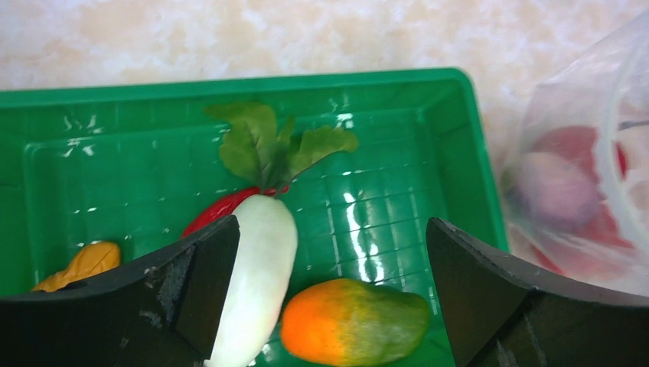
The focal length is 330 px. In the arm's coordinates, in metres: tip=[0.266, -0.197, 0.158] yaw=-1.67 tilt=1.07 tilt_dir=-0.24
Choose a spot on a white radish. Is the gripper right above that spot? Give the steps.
White radish: pixel (266, 250)
Where the gripper would land: (294, 234)
Error right in the image ≈ -0.022 m
Error up in the image ≈ -0.012 m
Image right, in the arm's axes = (cos(yaw), sin(yaw)) = (cos(-1.67), sin(-1.67)) = (-0.099, -0.995)
Image up, in the arm's axes = (-sin(yaw), cos(yaw)) = (0.995, -0.099)
Move = error right * image right + error up * image up = -0.022 * (-0.099, -0.995) + (-0.012) * (0.995, -0.099) = (-0.010, 0.023) m
New position = tip + move = (0.266, -0.197) + (-0.010, 0.023) = (0.256, -0.174) m
Length of the move = sqrt((-0.010)^2 + 0.023^2) = 0.025 m
Lined up (within 0.02 m)? 0.025 >= 0.02, so no
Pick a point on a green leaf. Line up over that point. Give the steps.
Green leaf: pixel (325, 141)
Where the gripper would land: (294, 234)
Error right in the image ≈ 0.028 m
Error up in the image ≈ 0.081 m
Image right, in the arm's axes = (cos(yaw), sin(yaw)) = (cos(-1.67), sin(-1.67)) = (-0.099, -0.995)
Image up, in the arm's axes = (-sin(yaw), cos(yaw)) = (0.995, -0.099)
Move = error right * image right + error up * image up = 0.028 * (-0.099, -0.995) + 0.081 * (0.995, -0.099) = (0.078, -0.036) m
New position = tip + move = (0.266, -0.197) + (0.078, -0.036) = (0.344, -0.233) m
Length of the move = sqrt(0.078^2 + (-0.036)^2) = 0.086 m
Already lined up (within 0.02 m)? 0.086 >= 0.02, so no
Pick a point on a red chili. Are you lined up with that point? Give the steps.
Red chili: pixel (223, 206)
Where the gripper would land: (294, 234)
Error right in the image ≈ -0.053 m
Error up in the image ≈ 0.021 m
Image right, in the arm's axes = (cos(yaw), sin(yaw)) = (cos(-1.67), sin(-1.67)) = (-0.099, -0.995)
Image up, in the arm's axes = (-sin(yaw), cos(yaw)) = (0.995, -0.099)
Move = error right * image right + error up * image up = -0.053 * (-0.099, -0.995) + 0.021 * (0.995, -0.099) = (0.026, 0.051) m
New position = tip + move = (0.266, -0.197) + (0.026, 0.051) = (0.292, -0.146) m
Length of the move = sqrt(0.026^2 + 0.051^2) = 0.057 m
Lined up (within 0.02 m)? 0.057 >= 0.02, so no
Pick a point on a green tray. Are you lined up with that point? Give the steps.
Green tray: pixel (113, 173)
Where the gripper would land: (294, 234)
Error right in the image ≈ -0.139 m
Error up in the image ≈ 0.045 m
Image right, in the arm's axes = (cos(yaw), sin(yaw)) = (cos(-1.67), sin(-1.67)) = (-0.099, -0.995)
Image up, in the arm's axes = (-sin(yaw), cos(yaw)) = (0.995, -0.099)
Move = error right * image right + error up * image up = -0.139 * (-0.099, -0.995) + 0.045 * (0.995, -0.099) = (0.059, 0.134) m
New position = tip + move = (0.266, -0.197) + (0.059, 0.134) = (0.325, -0.063) m
Length of the move = sqrt(0.059^2 + 0.134^2) = 0.146 m
Lined up (within 0.02 m)? 0.146 >= 0.02, so no
